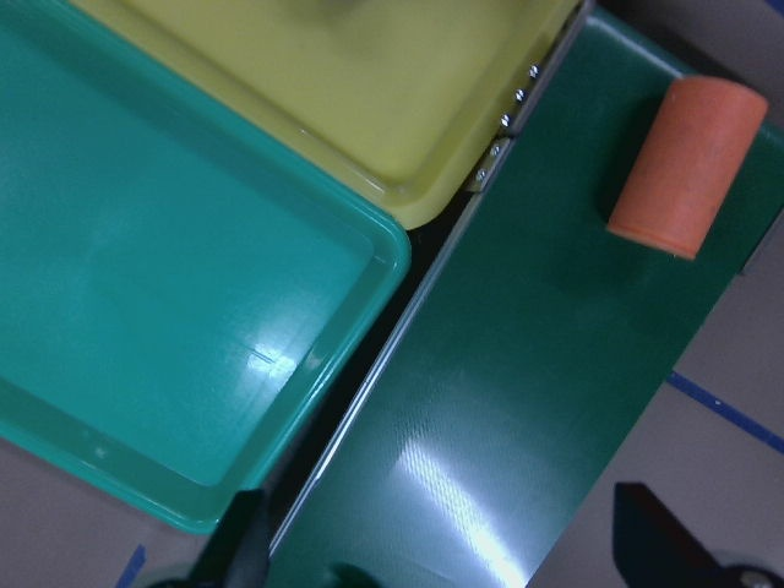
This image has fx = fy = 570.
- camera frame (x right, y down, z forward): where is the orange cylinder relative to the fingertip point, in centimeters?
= (13.7, -14.0, 10.9)
